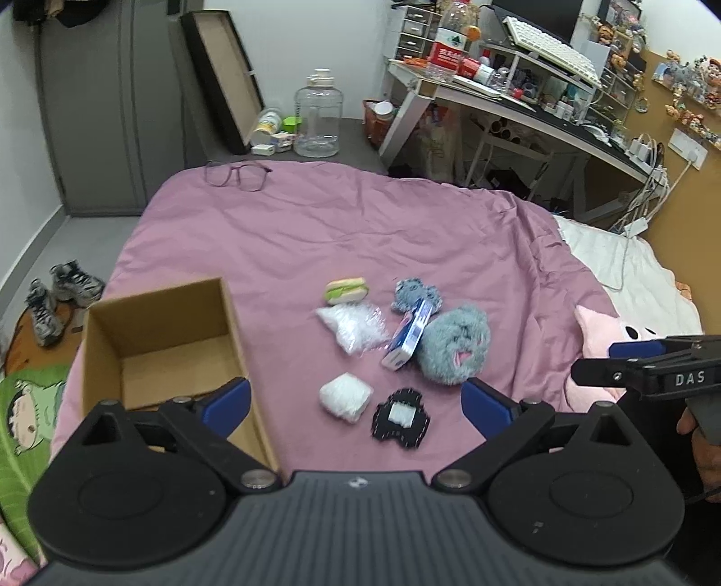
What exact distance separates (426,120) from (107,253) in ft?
4.176

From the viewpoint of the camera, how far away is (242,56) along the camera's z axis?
824mm

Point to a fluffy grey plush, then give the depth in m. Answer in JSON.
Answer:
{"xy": [453, 345], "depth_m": 0.346}

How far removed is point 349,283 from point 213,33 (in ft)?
2.724

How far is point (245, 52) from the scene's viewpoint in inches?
32.61

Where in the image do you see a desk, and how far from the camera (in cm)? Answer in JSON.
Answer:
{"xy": [556, 127], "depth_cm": 65.2}

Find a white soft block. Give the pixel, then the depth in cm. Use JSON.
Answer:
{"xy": [344, 397], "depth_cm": 32.7}

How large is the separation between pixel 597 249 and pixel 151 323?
0.961m

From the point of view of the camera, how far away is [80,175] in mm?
1024

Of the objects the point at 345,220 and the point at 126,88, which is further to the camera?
the point at 126,88

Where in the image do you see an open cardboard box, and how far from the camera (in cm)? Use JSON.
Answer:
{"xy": [157, 333], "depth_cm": 32.5}

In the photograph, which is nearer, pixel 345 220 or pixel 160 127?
pixel 345 220

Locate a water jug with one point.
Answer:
[317,120]

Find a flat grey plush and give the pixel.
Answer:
(415, 293)

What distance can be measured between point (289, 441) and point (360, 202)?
441 mm

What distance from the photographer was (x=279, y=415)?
0.328 meters

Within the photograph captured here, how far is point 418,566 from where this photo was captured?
3.8 centimetres

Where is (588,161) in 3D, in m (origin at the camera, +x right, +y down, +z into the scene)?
(1.024, -0.617, 1.133)

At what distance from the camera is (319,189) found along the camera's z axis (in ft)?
2.020

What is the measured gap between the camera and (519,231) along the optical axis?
1.976 ft

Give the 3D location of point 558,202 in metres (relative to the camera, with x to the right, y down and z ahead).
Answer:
(0.774, -0.378, 1.084)

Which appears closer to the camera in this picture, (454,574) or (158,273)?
(454,574)

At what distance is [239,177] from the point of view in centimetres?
58.6
